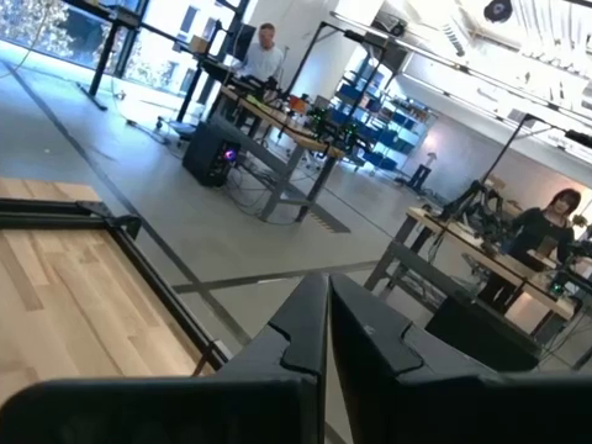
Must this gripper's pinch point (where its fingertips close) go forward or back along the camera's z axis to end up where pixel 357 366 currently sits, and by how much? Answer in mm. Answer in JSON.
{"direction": "back", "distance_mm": 29}

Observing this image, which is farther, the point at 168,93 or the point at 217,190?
the point at 168,93

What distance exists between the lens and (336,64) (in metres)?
4.124

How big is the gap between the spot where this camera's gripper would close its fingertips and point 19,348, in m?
0.550

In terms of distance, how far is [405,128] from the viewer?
186.94 inches

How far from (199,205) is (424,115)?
295.9 cm

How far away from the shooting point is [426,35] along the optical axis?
4.708m

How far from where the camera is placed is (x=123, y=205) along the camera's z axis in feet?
8.526

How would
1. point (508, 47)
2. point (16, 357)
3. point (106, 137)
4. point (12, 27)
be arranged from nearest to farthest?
point (16, 357) < point (106, 137) < point (12, 27) < point (508, 47)

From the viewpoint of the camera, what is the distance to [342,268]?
3.456 metres

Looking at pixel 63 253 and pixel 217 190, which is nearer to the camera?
pixel 63 253

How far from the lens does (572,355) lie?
3.311 m

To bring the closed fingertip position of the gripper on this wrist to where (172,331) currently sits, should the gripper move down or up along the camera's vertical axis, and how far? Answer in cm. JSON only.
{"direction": "down", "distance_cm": 16.0}

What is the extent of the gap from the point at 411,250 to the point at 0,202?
2.575 meters

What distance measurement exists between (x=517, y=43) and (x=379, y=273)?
3187mm

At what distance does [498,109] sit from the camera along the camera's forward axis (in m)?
4.431

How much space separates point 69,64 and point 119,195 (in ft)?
8.277

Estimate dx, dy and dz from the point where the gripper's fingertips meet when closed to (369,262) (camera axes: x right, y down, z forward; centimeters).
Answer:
(69.2, 36.6, 377.9)

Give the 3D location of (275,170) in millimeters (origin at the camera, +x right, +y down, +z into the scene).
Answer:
(-175, -438, 3482)

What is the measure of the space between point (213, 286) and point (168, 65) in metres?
3.261

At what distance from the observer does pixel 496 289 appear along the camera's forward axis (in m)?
2.633

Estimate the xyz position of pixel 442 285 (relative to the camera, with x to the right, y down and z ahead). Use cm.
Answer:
(94.1, 40.9, 260.1)

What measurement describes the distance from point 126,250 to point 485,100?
4671mm

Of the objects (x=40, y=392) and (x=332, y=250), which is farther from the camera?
(x=332, y=250)

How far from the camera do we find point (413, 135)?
4.720 metres

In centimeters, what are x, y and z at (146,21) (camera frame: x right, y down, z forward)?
(-159.7, -213.5, 428.3)

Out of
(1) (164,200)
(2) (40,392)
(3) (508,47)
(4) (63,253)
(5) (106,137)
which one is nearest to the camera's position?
(2) (40,392)
